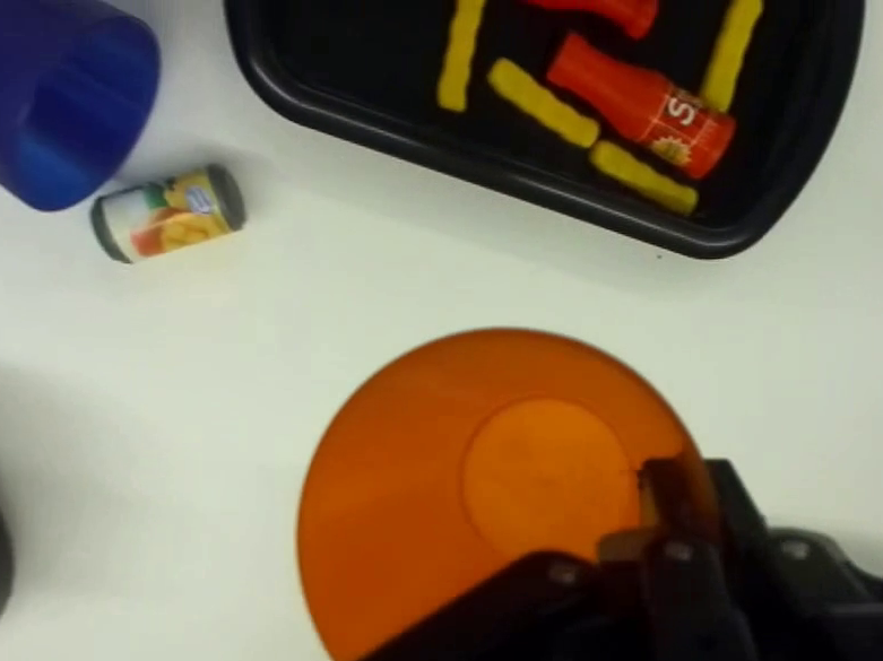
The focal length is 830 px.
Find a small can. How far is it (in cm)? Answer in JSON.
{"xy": [170, 211], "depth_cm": 32.3}
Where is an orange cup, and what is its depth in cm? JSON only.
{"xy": [392, 496], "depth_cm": 18.0}
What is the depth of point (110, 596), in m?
0.390
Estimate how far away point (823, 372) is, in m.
0.422
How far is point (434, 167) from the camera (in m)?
0.337
